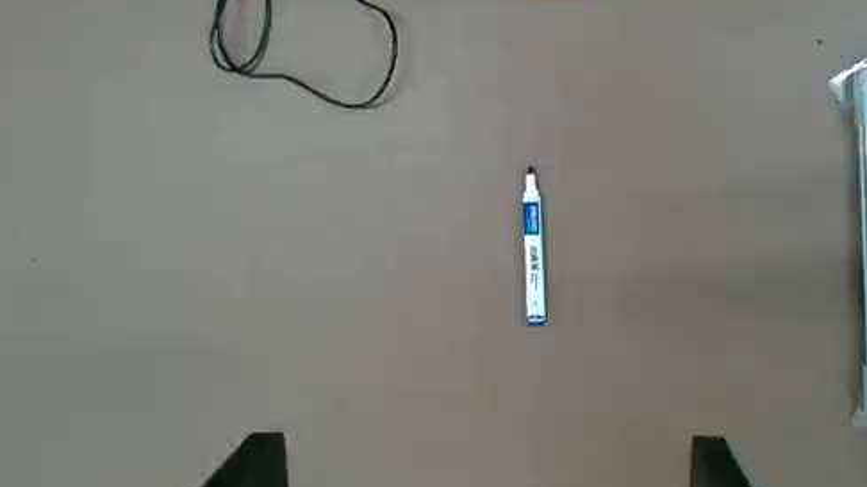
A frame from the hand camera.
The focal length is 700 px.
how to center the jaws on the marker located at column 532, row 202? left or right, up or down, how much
0.3 cm right and 1.2 cm up
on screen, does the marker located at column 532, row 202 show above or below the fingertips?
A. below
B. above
B. above
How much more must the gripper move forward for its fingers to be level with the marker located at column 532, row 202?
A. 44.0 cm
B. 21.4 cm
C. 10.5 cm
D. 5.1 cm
A. 44.0 cm
